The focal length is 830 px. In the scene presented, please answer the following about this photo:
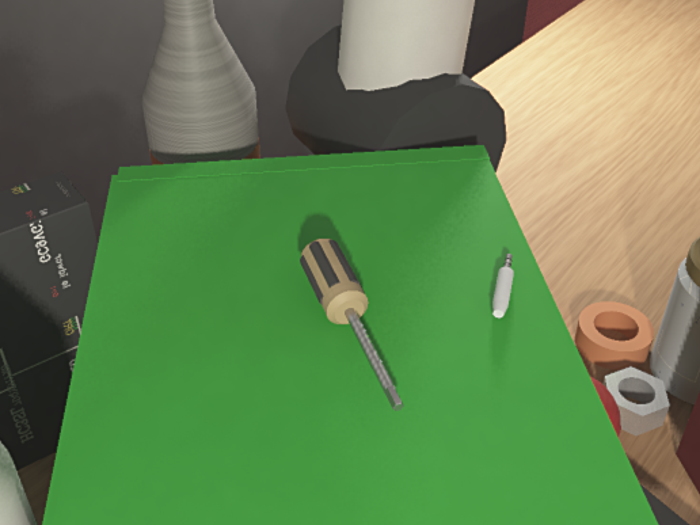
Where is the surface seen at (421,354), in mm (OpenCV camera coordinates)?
(32, 42, 382)

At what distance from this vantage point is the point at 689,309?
549 mm

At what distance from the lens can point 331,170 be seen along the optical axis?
500mm

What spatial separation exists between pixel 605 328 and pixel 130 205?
37.5 cm

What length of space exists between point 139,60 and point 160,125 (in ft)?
1.525

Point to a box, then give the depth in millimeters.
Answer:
(10,304), 469 millimeters

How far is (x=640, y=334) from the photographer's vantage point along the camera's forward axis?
2.025 feet

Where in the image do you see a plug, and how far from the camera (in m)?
(502, 288), 0.407 m

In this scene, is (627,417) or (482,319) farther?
(627,417)

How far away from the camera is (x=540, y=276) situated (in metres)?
0.425

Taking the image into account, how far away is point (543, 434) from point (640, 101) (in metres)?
0.677

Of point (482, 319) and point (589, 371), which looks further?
point (589, 371)

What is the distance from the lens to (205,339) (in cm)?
38.8

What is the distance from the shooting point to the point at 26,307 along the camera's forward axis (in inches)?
18.78

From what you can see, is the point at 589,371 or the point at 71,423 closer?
the point at 71,423

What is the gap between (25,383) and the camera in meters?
0.506

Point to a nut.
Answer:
(640, 392)

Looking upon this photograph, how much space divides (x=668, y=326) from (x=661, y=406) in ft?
0.178

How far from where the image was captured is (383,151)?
51.6 centimetres

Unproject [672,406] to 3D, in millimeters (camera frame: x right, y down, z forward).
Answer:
(223, 99, 590)
